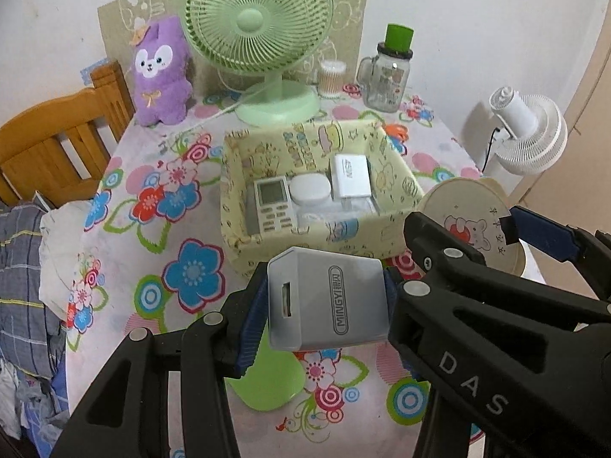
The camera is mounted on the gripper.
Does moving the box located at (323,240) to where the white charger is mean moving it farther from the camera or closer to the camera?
closer
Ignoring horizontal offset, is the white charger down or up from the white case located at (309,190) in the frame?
down
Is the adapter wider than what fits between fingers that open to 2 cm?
Yes.
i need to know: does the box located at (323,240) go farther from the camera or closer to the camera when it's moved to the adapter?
farther
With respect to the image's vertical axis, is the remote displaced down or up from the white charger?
up
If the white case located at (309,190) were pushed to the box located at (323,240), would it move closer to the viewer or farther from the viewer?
closer
